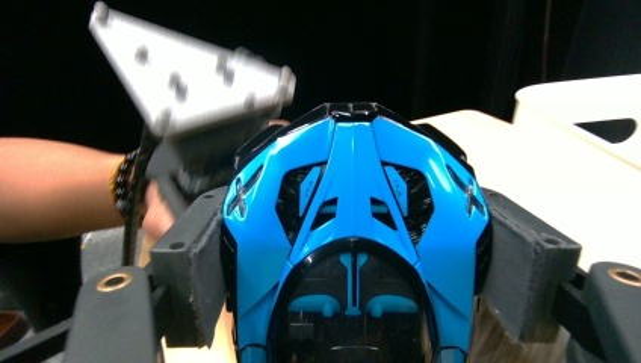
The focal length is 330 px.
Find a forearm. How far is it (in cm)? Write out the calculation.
Location: (56, 206)
Edge pixels: (61, 142), (61, 236)
Apparent size = 236 - 142 = 94 px
Real size ≈ 8.4 cm
Distance from the camera = focal length × real size / apparent size = 330 × 8.4 / 94 = 29.5 cm
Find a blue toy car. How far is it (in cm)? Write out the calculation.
Location: (357, 244)
Edge pixels: (222, 232), (490, 232)
Apparent size = 490 - 222 = 268 px
Real size ≈ 6.2 cm
Distance from the camera = focal length × real size / apparent size = 330 × 6.2 / 268 = 7.6 cm
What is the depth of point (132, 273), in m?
0.062
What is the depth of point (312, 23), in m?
0.918
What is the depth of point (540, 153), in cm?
24.1
